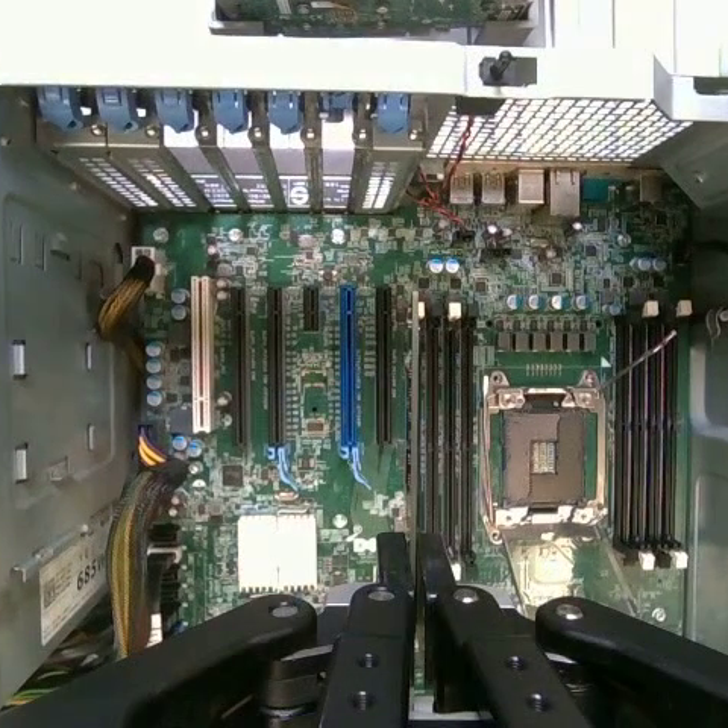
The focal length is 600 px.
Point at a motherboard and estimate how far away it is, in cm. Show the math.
Location: (360, 378)
Opposite edges: (143, 406), (686, 406)
Apparent size = 686 − 143 = 543 px
True size ≈ 32.2 cm
Depth = focal length × true size ÷ apparent size = 600 × 32.2 ÷ 543 = 35.6 cm
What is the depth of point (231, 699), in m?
0.09
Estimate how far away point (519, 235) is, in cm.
35.0
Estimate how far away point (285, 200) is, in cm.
31.9
